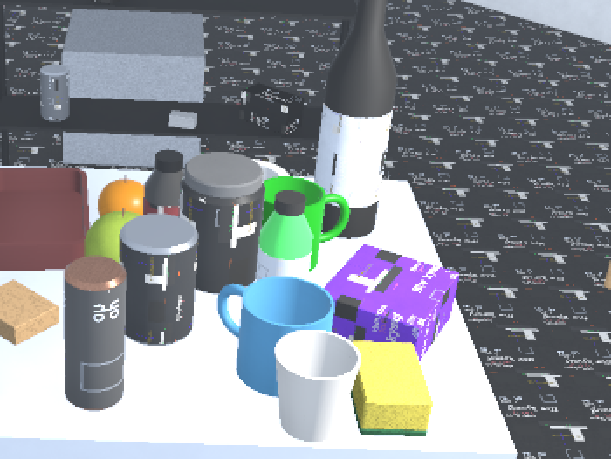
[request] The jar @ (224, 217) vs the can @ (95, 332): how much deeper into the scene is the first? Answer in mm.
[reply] around 183 millimeters
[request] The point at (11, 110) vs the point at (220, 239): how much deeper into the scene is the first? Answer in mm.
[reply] around 1508 millimeters
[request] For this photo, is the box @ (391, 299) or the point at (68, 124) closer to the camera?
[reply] the box @ (391, 299)
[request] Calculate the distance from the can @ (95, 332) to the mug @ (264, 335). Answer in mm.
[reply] around 155 millimeters
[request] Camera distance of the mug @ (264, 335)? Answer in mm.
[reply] around 992 millimeters
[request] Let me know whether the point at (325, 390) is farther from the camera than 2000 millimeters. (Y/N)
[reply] N
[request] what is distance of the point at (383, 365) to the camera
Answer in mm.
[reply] around 1017 millimeters
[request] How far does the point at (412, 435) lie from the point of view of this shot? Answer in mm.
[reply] around 992 millimeters
